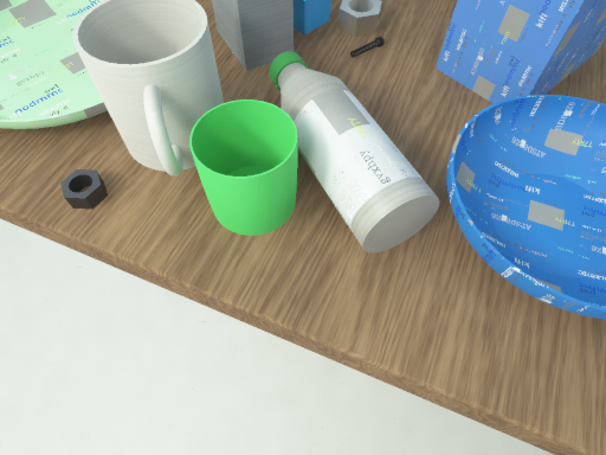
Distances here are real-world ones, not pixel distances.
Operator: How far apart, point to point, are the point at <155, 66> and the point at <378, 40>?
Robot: 23.8 centimeters
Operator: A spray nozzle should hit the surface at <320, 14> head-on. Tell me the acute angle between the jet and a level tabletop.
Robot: 0°
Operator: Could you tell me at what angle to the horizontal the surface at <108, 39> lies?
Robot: 90°
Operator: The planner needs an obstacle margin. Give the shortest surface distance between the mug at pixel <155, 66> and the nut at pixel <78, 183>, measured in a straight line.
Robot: 2.9 centimeters
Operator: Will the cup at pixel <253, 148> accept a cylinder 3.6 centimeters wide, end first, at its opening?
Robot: Yes
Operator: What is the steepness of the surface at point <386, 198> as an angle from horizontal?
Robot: 23°
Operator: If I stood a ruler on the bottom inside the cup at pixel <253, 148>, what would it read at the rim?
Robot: 6.2 centimeters
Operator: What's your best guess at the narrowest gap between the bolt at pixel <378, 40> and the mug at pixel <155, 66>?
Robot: 13.7 centimeters
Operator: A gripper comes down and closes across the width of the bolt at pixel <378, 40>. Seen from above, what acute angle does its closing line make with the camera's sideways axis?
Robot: 53°
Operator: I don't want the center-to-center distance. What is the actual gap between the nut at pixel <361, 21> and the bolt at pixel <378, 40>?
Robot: 1.5 centimeters
